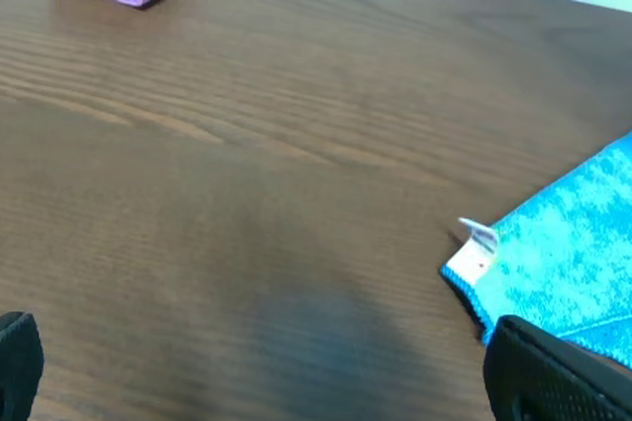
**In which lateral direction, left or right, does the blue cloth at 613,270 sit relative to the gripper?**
right

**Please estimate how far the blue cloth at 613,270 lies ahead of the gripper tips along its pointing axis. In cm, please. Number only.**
16.3

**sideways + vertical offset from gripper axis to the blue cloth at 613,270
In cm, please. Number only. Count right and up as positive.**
21.3, -11.0

